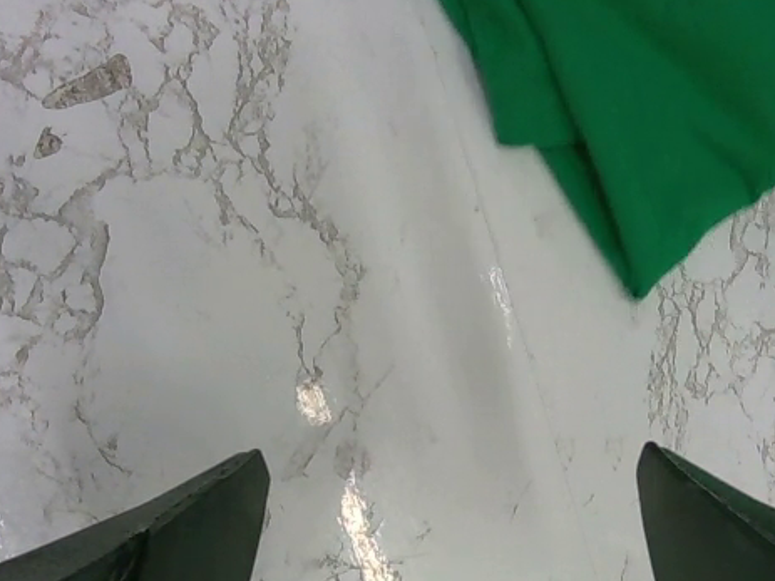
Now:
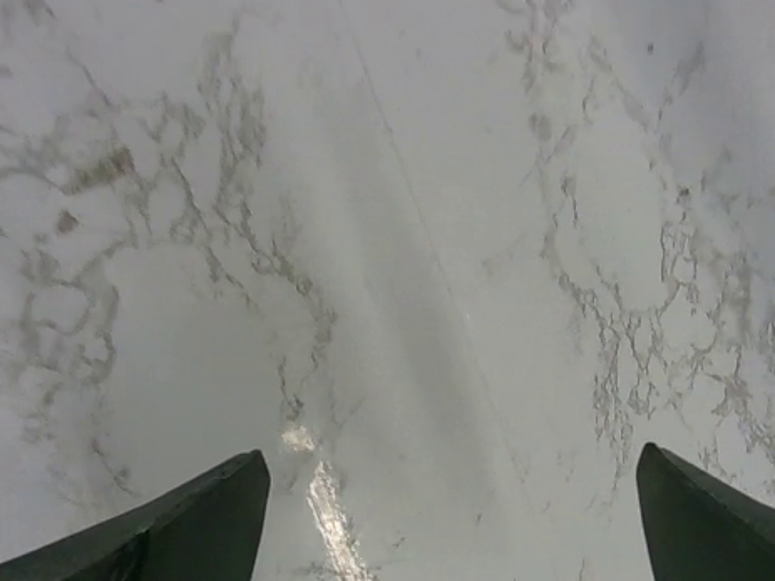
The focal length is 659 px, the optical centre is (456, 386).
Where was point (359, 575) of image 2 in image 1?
[378, 569]
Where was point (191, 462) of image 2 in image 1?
[191, 435]
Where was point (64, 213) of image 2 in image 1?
[45, 131]
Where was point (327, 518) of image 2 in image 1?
[345, 504]
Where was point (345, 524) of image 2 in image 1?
[365, 512]
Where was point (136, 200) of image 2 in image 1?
[133, 119]
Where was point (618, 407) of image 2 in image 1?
[674, 390]
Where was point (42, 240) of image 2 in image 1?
[18, 162]
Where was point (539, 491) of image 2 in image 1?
[583, 481]
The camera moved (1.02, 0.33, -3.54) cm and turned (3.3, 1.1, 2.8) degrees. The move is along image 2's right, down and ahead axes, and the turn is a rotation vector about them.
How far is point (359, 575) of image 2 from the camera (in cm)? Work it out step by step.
Same point in image 1: (378, 569)
Lens distortion: small
Without the rotation = (378, 569) rotated by (-3.3, -1.1, -2.8) degrees = (374, 615)
Disparity in y = 615 - 575 = 40 px
Pixels from centre = 615 - 386 = 229 px
Depth = (focal length * move down - pixels from centre * move ahead) / disparity = (659 * 0.33 - 229 * (-3.54)) / 40 = (217.47 - (-810.66)) / 40 = 1028.13 / 40 = 25.7 cm
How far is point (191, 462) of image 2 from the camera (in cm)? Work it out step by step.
Same point in image 1: (191, 435)
Lens distortion: small
Without the rotation = (191, 435) rotated by (-3.3, -1.1, -2.8) degrees = (178, 487)
Disparity in y = 487 - 462 = 25 px
Pixels from centre = 487 - 386 = 101 px
Depth = (focal length * move down - pixels from centre * move ahead) / disparity = (659 * 0.33 - 101 * (-3.54)) / 25 = (217.47 - (-357.54)) / 25 = 575.01 / 25 = 23.0 cm
